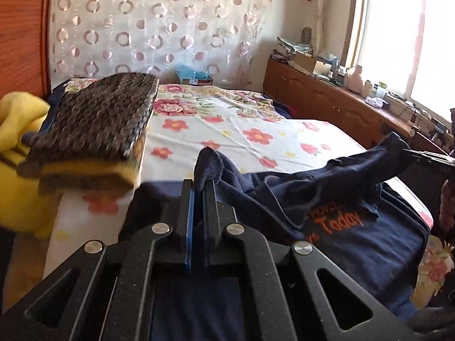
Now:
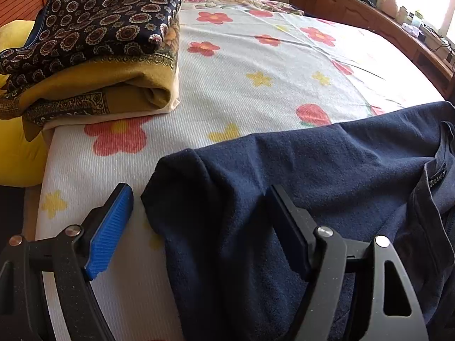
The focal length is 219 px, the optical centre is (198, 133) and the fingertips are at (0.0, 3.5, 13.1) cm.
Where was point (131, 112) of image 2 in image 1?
[111, 191]
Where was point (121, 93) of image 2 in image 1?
[106, 180]
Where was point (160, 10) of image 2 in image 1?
[132, 132]
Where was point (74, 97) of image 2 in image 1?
[78, 177]
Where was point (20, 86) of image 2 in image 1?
[40, 160]
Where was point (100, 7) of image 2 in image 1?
[95, 116]
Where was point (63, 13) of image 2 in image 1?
[69, 113]
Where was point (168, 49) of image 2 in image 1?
[134, 158]
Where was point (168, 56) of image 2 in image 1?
[134, 163]
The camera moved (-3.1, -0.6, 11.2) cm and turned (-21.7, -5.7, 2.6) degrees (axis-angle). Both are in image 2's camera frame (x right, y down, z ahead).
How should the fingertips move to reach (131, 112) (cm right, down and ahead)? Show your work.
Same point in image 1: (111, 191)
Lens distortion: small
With the camera's turn undone = (111, 191) rotated by (21.7, 5.7, -2.6) degrees = (138, 109)
Parallax in x = 138 - 131 = 7 px, too small to triangulate
Depth ≈ 14.9 cm
Right of the camera ≈ -4.8 cm
Down from the camera ≈ -1.5 cm
Offset = (right, down, depth) - fingertips = (-4.8, -1.5, 14.9) - (0.0, 3.5, 13.1) = (-4.8, -5.0, 1.8) cm
Between the fingers? no
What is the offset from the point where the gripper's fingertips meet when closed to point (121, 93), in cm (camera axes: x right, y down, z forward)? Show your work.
Same point in image 1: (106, 180)
Lens distortion: too large to triangulate
Depth ≈ 13.8 cm
Right of the camera ≈ -5.2 cm
Down from the camera ≈ -2.7 cm
Offset = (right, down, depth) - fingertips = (-5.2, -2.7, 13.8) - (0.0, 3.5, 13.1) = (-5.2, -6.2, 0.7) cm
Between the fingers? no
